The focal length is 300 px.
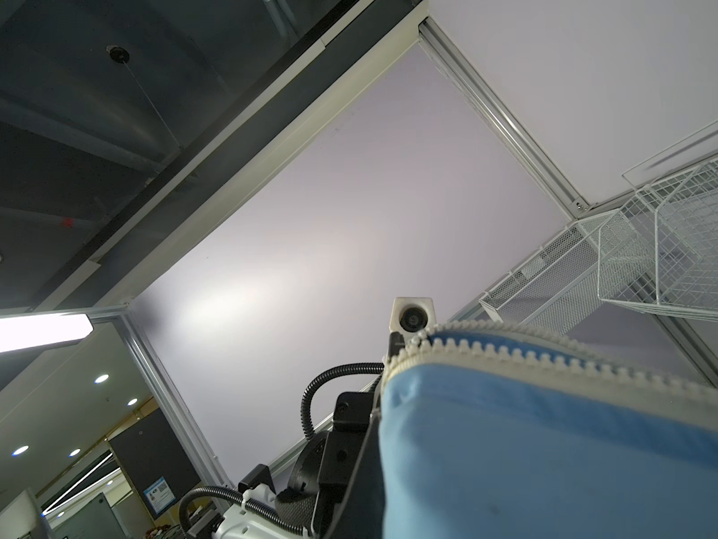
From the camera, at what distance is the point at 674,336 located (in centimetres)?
55.8

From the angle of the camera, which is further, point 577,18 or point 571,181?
point 571,181

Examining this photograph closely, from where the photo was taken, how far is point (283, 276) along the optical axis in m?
0.776

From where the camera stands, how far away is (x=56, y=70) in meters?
1.948

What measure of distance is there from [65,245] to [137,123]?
0.917m

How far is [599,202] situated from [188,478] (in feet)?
3.777

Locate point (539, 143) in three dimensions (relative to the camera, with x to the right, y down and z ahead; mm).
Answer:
(387, -251, 601)

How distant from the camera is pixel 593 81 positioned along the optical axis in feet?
1.307

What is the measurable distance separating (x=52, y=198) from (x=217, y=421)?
82.16 inches

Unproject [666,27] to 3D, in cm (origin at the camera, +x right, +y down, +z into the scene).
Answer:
(32.8, -24.2, 28.1)

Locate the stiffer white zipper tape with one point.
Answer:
[539, 362]

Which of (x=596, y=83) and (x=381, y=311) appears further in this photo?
(x=381, y=311)

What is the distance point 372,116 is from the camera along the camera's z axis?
73.6 cm

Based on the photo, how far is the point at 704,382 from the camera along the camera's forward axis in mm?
547

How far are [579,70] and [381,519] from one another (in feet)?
1.887

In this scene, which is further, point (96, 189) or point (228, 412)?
point (96, 189)

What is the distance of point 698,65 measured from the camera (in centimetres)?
27.3

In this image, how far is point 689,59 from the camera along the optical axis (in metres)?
0.278
